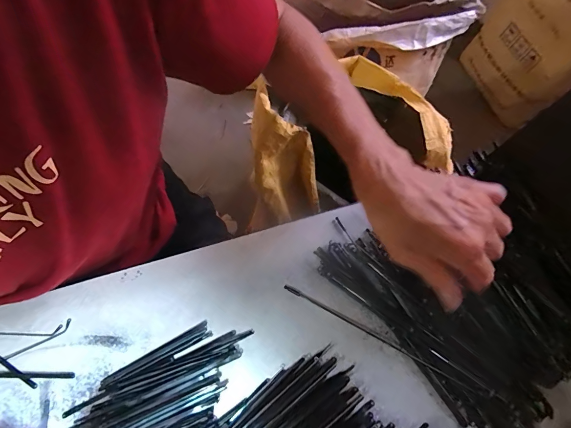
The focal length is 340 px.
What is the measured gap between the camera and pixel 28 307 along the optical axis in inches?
11.89

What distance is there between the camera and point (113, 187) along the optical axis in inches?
9.39

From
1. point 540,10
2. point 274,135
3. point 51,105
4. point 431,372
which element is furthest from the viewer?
point 540,10

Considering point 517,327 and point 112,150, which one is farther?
point 517,327

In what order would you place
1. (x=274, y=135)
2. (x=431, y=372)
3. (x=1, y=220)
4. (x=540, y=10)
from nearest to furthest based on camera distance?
1. (x=1, y=220)
2. (x=431, y=372)
3. (x=274, y=135)
4. (x=540, y=10)

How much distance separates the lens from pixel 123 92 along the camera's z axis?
0.201 m

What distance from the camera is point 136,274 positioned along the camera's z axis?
0.323 metres

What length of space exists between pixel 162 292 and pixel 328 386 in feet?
0.568

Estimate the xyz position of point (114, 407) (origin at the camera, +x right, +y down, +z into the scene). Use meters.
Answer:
(-0.144, 0.163, 0.272)

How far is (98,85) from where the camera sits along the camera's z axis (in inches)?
7.36

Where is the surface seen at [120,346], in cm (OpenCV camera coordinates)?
(-15.1, 12.1, 29.6)

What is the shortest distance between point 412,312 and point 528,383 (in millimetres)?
101

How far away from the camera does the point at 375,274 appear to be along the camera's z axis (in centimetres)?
33.7

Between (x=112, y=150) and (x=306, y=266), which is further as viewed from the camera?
(x=306, y=266)

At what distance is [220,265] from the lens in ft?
1.086

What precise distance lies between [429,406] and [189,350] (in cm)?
21.4

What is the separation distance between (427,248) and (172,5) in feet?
0.768

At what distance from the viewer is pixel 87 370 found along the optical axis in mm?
286

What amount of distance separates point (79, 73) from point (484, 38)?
4.764ft

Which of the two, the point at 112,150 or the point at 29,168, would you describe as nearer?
the point at 29,168

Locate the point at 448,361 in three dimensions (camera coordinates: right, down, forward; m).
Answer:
(0.140, 0.129, 0.309)

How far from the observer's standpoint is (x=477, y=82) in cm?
135.2

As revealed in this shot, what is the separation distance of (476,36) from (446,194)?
1.332 metres
